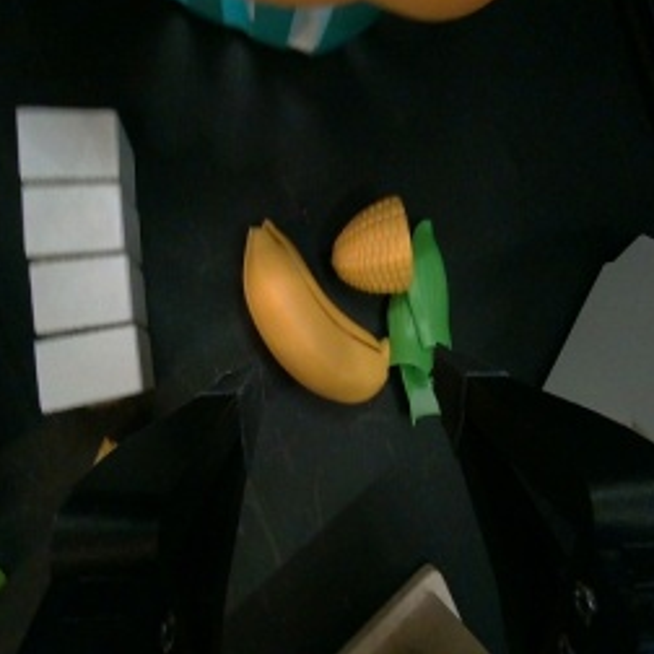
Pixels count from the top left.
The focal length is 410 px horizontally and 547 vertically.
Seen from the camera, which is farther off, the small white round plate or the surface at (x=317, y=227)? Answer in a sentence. This photo doesn't show any small white round plate.
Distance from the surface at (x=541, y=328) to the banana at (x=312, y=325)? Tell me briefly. Close to 15.3 cm.
